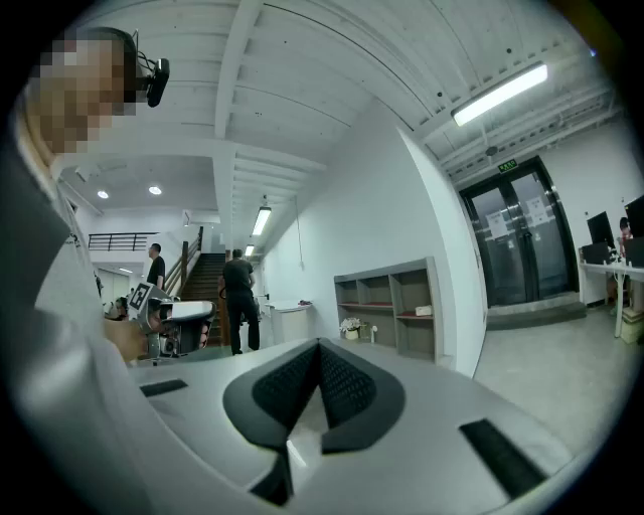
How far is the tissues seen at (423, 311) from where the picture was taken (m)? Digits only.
0.725
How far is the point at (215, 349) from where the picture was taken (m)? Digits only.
2.014
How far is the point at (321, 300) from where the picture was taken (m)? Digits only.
1.897
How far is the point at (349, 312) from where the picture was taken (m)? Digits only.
1.397
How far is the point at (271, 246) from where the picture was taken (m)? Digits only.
4.260
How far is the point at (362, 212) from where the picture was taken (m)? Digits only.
1.281
